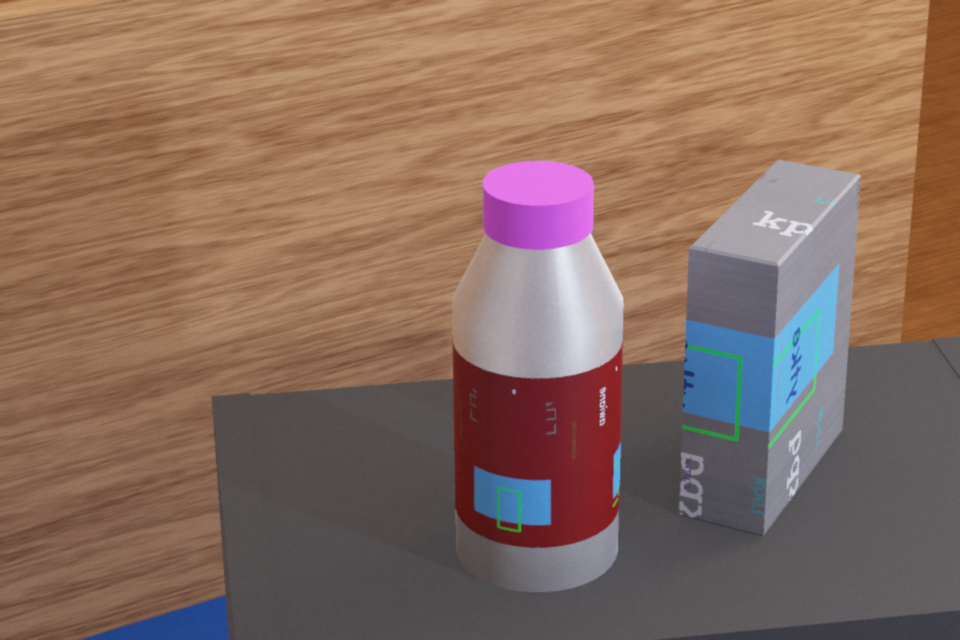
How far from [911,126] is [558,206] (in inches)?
27.24

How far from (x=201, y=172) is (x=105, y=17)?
91mm

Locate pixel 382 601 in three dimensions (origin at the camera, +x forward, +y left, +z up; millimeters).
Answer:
(648, 28, -80)

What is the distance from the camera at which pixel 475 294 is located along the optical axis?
2.042ft

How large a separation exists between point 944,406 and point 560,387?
0.589ft

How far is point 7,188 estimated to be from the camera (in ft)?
3.29

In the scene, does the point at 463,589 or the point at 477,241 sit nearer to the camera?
the point at 463,589

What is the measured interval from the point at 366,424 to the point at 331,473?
3.2cm

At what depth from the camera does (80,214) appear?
1027 mm

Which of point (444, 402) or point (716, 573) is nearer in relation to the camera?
point (716, 573)

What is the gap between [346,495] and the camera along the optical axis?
69.9cm

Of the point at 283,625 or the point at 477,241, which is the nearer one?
the point at 283,625

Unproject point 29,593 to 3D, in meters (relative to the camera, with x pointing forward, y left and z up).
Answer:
(1.095, 0.216, -0.131)

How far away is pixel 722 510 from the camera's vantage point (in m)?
0.68

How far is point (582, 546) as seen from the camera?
0.65 metres

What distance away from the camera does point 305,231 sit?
3.577 feet

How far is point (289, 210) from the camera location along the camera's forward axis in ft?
3.55
